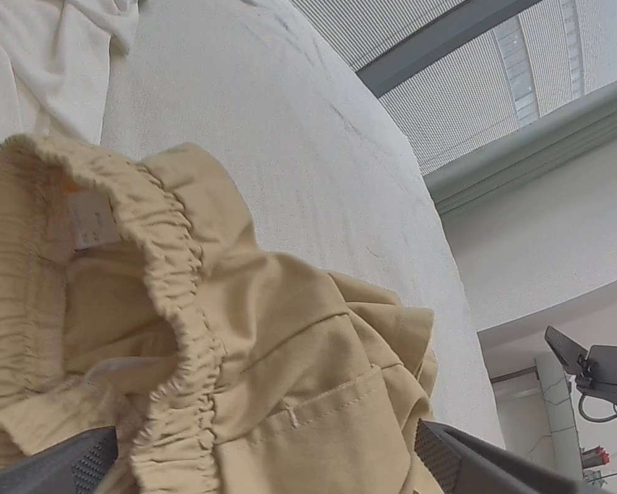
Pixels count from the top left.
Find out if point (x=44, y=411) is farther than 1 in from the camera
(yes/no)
yes
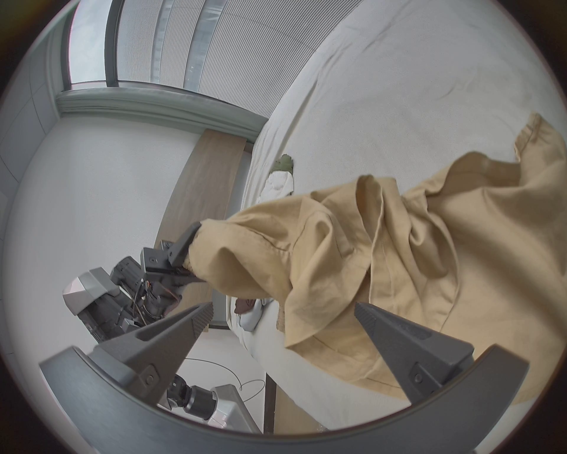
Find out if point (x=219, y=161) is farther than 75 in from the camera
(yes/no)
no
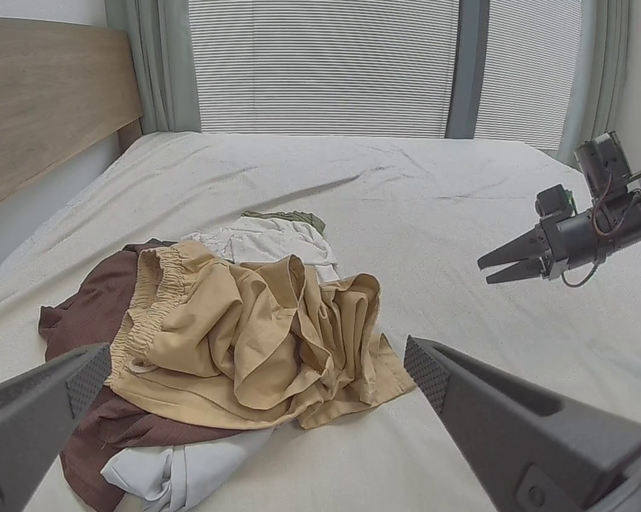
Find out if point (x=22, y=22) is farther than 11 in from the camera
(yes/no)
yes
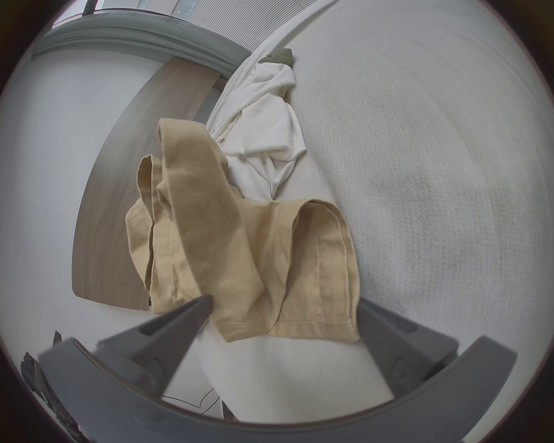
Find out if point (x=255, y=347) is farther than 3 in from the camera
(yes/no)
yes
